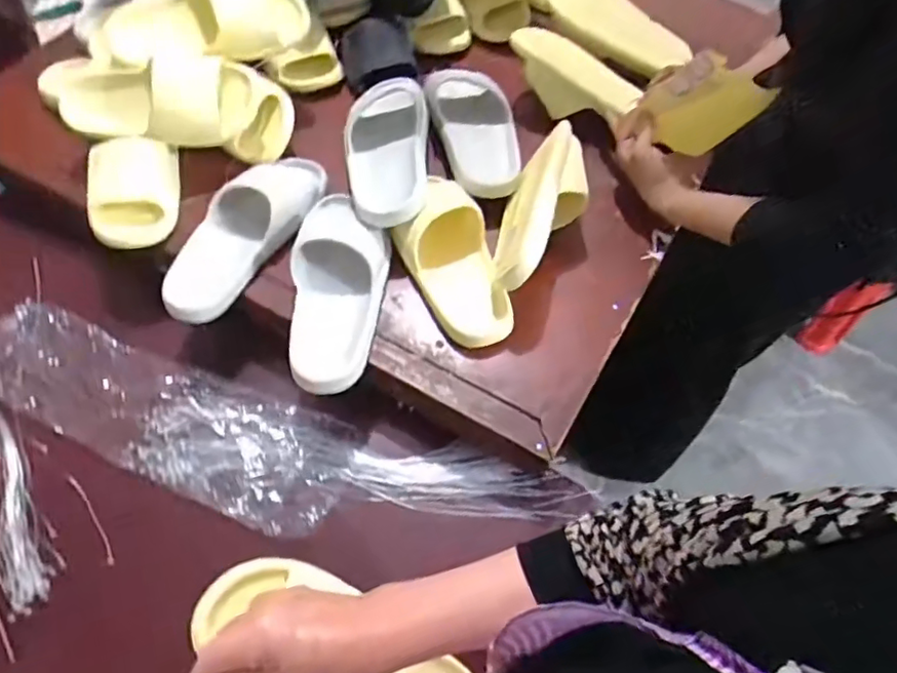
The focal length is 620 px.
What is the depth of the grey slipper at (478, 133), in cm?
83.1
